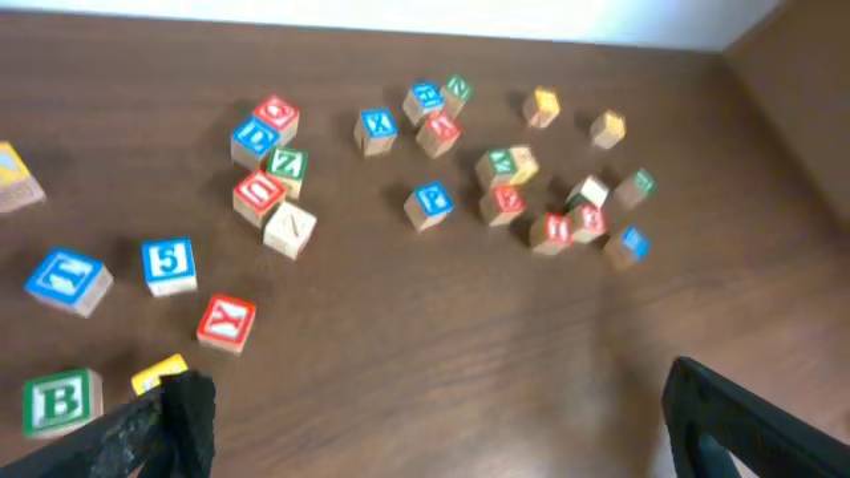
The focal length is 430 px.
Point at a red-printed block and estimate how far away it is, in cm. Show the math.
Location: (275, 112)
Edge pixels: (261, 104), (291, 121)
Apparent span = √((291 − 261)² + (121 − 104)²) = 34 px
Actual span ≈ 3.0 cm
Depth = focal length × actual span / apparent span = 430 × 3.0 / 34 = 37.9 cm
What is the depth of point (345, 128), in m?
0.447
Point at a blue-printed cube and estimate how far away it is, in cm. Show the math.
Location: (166, 254)
Edge pixels: (166, 241), (173, 293)
Apparent span = √((173 − 166)² + (293 − 241)²) = 52 px
Actual span ≈ 3.9 cm
Depth = focal length × actual span / apparent span = 430 × 3.9 / 52 = 32.2 cm
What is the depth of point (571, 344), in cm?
43.7
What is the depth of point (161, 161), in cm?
36.2
